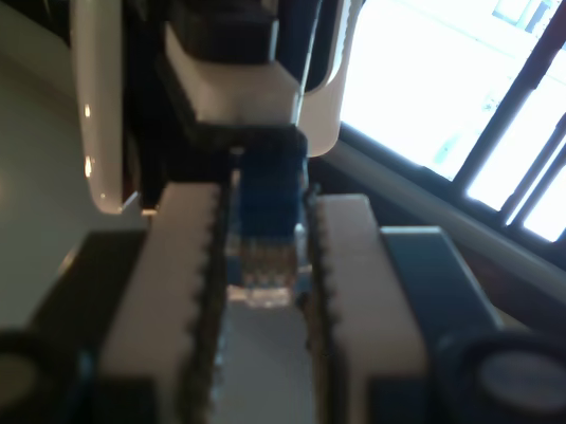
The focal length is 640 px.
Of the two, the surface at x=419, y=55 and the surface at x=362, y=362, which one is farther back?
The surface at x=419, y=55
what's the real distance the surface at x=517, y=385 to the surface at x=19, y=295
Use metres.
2.74 metres
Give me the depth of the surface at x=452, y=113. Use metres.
3.12 metres
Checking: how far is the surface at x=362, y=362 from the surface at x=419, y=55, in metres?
3.21 metres
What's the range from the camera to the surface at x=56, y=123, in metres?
3.05 metres
